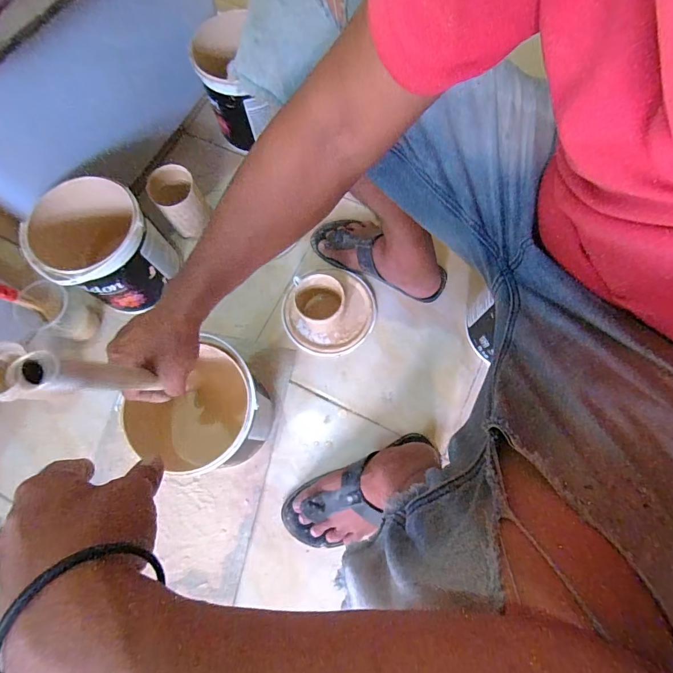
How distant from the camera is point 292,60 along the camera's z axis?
1.260 feet

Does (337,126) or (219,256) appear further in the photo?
(219,256)

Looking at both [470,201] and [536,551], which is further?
[470,201]

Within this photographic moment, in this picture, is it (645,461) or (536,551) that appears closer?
(536,551)

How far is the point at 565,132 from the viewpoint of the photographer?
23.6 centimetres

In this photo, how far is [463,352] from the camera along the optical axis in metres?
0.732

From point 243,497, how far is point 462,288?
0.558 m

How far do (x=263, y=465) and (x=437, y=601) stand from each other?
1.708 feet

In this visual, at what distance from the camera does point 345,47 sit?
0.941ft

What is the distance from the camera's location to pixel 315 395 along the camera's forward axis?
2.311ft

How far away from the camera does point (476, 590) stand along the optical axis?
18.4 cm

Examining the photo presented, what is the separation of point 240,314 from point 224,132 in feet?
1.380

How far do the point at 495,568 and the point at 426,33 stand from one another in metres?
0.302

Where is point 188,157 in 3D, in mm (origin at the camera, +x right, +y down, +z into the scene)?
(-332, -403, 860)

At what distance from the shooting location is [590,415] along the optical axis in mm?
254

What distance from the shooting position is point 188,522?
64.4 centimetres

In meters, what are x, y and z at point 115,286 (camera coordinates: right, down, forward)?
(-0.374, -0.085, 0.648)

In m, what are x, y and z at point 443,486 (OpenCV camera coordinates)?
(0.074, 0.103, 0.264)

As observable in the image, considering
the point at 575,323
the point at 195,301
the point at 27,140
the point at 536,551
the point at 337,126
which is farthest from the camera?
the point at 27,140

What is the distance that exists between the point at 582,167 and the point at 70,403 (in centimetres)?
82.6

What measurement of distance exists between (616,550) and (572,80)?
25.3 cm

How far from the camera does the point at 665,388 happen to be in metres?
0.265

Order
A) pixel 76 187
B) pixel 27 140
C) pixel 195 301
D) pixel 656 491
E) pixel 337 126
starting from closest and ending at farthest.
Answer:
1. pixel 656 491
2. pixel 337 126
3. pixel 195 301
4. pixel 76 187
5. pixel 27 140
